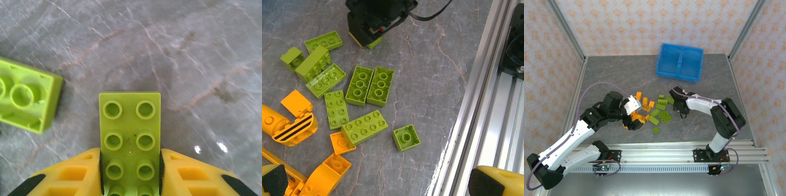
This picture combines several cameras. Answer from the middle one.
<question>The aluminium rail at (493,108) — left of the gripper or not?</question>
<answer>no</answer>
<question>Right or left: which way to slide the gripper toward the small green brick at (406,137)?</question>
<answer>right</answer>
<question>Question for the scene: gripper goes 500 millimetres ahead in its facing direction — is the aluminium rail at (493,108) still beyond it?</question>
<answer>no</answer>
